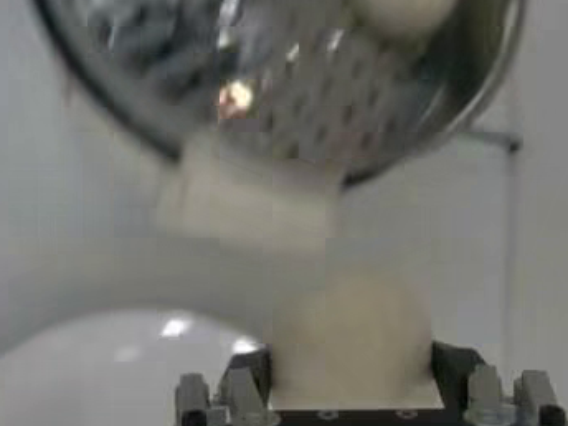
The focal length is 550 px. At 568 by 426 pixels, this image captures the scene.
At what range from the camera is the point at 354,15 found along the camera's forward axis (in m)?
0.379

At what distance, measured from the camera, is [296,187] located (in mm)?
287

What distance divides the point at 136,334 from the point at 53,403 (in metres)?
0.075

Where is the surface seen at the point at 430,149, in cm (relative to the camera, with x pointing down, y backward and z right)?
(-3.7, -31.3, 8.6)

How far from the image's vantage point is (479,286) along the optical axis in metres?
0.551

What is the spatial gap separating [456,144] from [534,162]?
0.347ft

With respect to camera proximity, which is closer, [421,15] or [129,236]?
[421,15]

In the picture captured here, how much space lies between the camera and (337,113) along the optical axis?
36.5 cm

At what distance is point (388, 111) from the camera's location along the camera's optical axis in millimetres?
377

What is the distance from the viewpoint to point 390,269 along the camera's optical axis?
0.521 metres

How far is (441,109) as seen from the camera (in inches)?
14.37

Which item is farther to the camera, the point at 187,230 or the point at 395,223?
the point at 395,223

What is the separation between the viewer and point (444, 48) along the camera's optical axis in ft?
1.252

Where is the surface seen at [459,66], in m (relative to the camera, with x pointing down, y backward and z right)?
(-0.100, -0.366, 0.121)

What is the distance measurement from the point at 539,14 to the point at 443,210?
0.283 metres

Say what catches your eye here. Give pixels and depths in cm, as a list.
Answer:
- baozi [354, 337]: 22.8 cm

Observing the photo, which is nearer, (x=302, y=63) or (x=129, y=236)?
(x=302, y=63)

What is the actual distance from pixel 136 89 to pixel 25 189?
19.5cm
